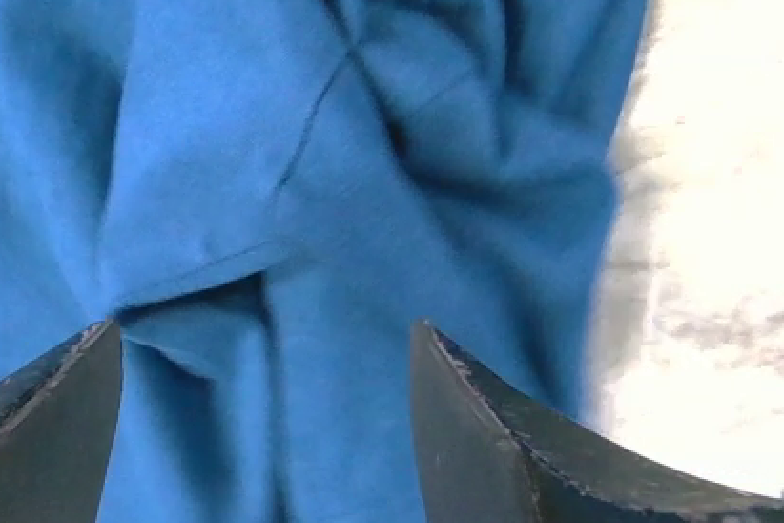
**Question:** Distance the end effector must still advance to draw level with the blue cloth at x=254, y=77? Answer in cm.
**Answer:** 8.2 centimetres ahead.

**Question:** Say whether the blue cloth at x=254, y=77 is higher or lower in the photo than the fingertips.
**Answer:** The blue cloth at x=254, y=77 is higher in the photo.

